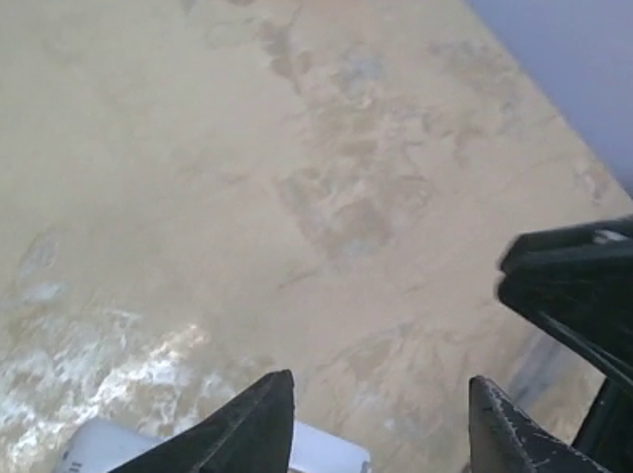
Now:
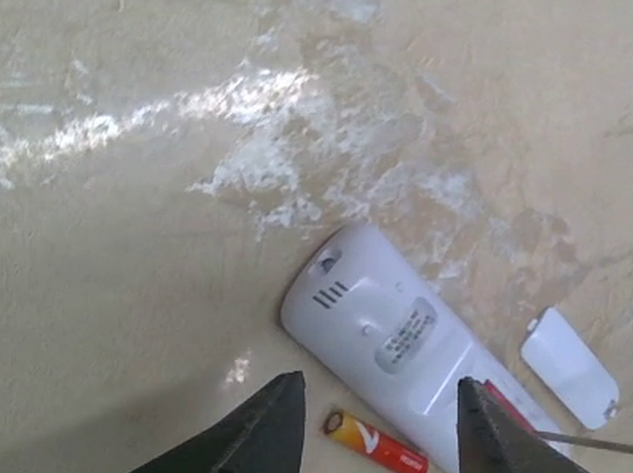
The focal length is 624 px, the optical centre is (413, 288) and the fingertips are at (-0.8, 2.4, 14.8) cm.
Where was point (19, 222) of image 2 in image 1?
out of view
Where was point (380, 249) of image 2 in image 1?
[109, 431]
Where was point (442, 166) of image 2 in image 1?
[148, 359]
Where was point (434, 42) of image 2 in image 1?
[112, 287]
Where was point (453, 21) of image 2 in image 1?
[123, 269]
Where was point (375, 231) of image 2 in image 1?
[104, 421]
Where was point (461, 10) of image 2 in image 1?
[127, 260]
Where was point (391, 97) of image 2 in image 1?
[90, 333]
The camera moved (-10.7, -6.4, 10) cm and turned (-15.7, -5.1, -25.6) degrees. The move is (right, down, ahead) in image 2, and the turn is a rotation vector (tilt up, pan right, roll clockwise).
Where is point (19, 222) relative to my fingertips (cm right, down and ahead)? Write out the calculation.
In image 1: out of view, so can't triangulate
Estimated depth ≈ 16.0 cm
Right of the camera = (x - centre x) · depth / focal length = (19 - 413) · 16.0 / 624 = -10.1 cm
Down from the camera = (y - centre y) · depth / focal length = (222 - 288) · 16.0 / 624 = -1.7 cm
From the fingertips = (right, down, depth) - fingertips = (-10.1, -1.7, 16.0) - (-0.8, 2.4, 14.8) = (-9.3, -4.1, 1.2) cm
Would closing now pinch that exact spot? no
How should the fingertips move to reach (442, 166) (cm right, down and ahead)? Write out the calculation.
In image 1: (148, 359)
Lens distortion: small
With the camera's turn undone = (148, 359) rotated by (15.7, 5.1, 25.6) degrees = (236, 83)
Shift in x = 236 - 442 = -206 px
Pixels from centre = 236 - 413 = -177 px
Depth = (focal length · move right - pixels from centre · move ahead) / shift = (624 · (-10.7) - (-177) · 10) / (-206) = (-6676.8 - (-1770)) / (-206) = -4906.8 / (-206) = 23.8 cm
Right of the camera = (x - centre x) · depth / focal length = (442 - 413) · 23.8 / 624 = 1.1 cm
Down from the camera = (y - centre y) · depth / focal length = (166 - 288) · 23.8 / 624 = -4.7 cm
From the fingertips = (right, down, depth) - fingertips = (1.1, -4.7, 23.8) - (-0.8, 2.4, 14.8) = (1.9, -7.1, 9.0) cm
Would closing now pinch that exact spot? no
